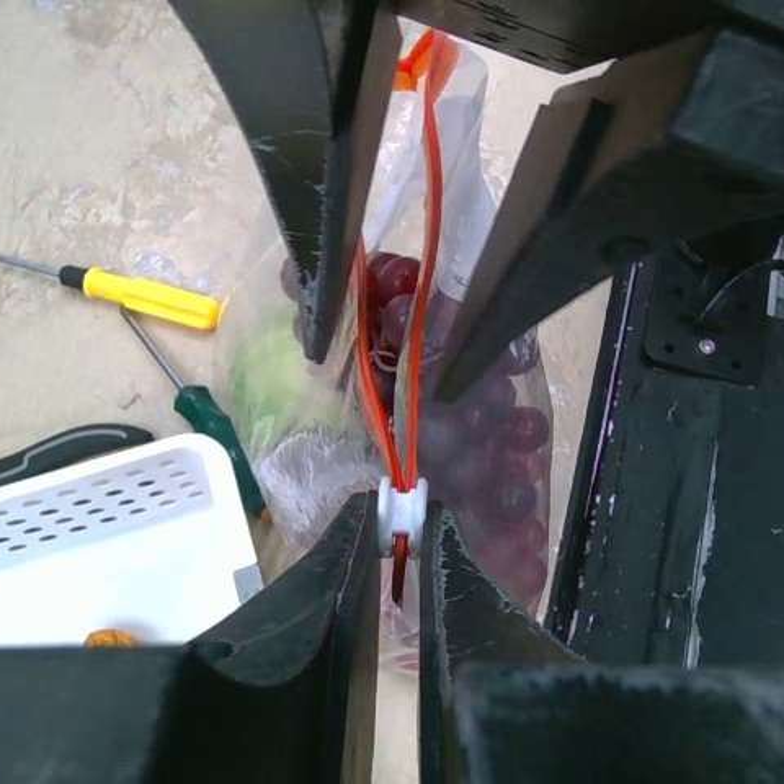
Q1. how far to the green-handled screwdriver at pixel (198,407) from the fingertips
No need to be exact. Tell me briefly.
A1. About 11 inches straight-line.

Q2. how far to the yellow-handled screwdriver at pixel (149,298) from the fingertips
No need to be exact. Tell me briefly.
A2. About 13 inches straight-line.

Q3. how far to the white basket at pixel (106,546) from the fingertips
No need to be exact. Tell me briefly.
A3. About 11 inches straight-line.

